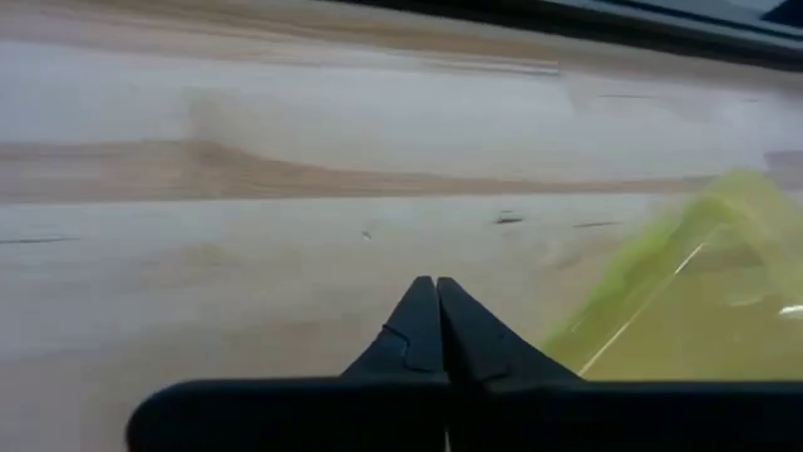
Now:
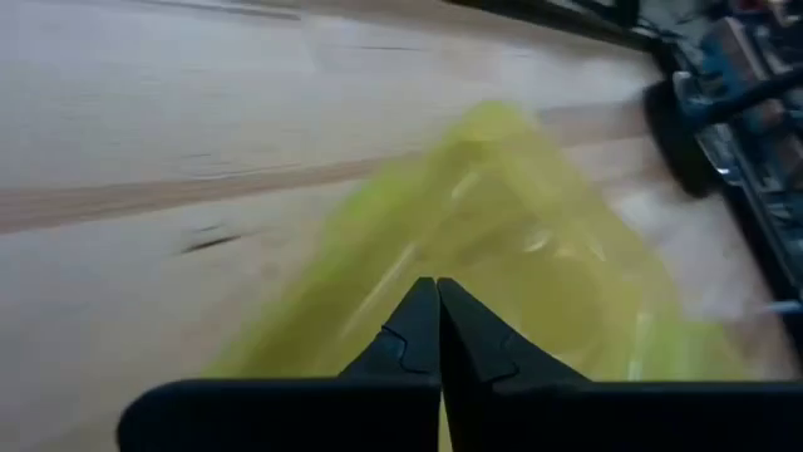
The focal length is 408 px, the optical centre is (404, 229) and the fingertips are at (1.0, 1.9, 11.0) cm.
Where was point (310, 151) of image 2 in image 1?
[566, 170]
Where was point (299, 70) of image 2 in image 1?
[559, 115]
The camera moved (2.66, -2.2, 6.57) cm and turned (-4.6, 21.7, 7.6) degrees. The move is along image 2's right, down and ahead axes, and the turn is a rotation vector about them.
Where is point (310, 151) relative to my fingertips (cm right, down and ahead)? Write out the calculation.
Same point in image 1: (566, 170)
Lens distortion: small
Without the rotation = (566, 170) rotated by (4.6, -21.7, -7.6) degrees = (395, 131)
Shift in x = 395 - 310 = 85 px
Pixels from centre = 395 - 404 = -9 px
Depth = (focal length * move right - pixels from centre * move ahead) / shift = (408 * 2.66 - (-9) * 6.57) / 85 = (1085.28 - (-59.13)) / 85 = 1144.41 / 85 = 13.5 cm
Right of the camera = (x - centre x) * depth / focal length = (310 - 404) * 13.5 / 408 = -3.1 cm
Down from the camera = (y - centre y) * depth / focal length = (151 - 229) * 13.5 / 408 = -2.6 cm
Offset = (right, down, depth) - fingertips = (-3.1, -2.6, 13.5) - (1.0, 1.9, 11.0) = (-4.1, -4.5, 2.5) cm
Is that point where the fingertips would close? no
